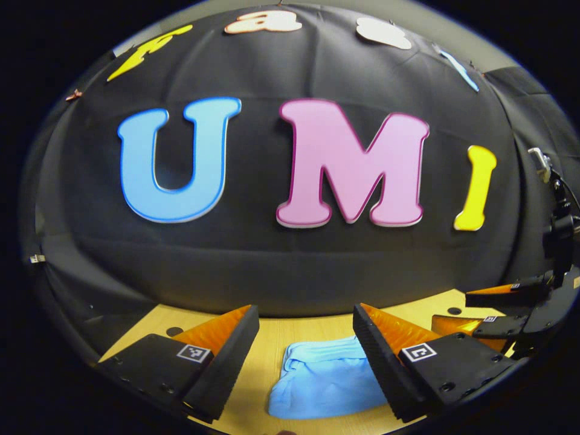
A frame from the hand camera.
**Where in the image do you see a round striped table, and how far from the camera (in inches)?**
I can't see the round striped table here.

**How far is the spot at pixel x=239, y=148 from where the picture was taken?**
Roughly 12.9 inches.

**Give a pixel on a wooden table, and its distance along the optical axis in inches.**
x=270, y=338, 15.3 inches

